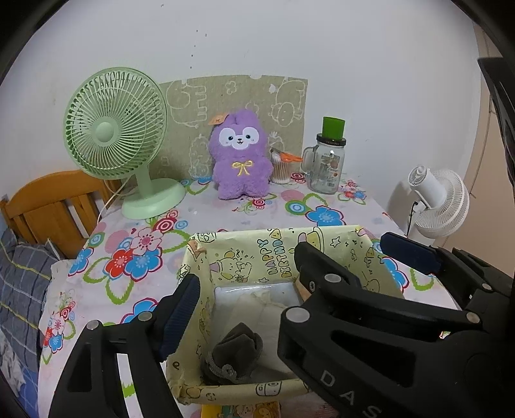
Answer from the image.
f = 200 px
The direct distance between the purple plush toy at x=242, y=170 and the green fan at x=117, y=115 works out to 280 mm.
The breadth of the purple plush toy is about 120 mm.
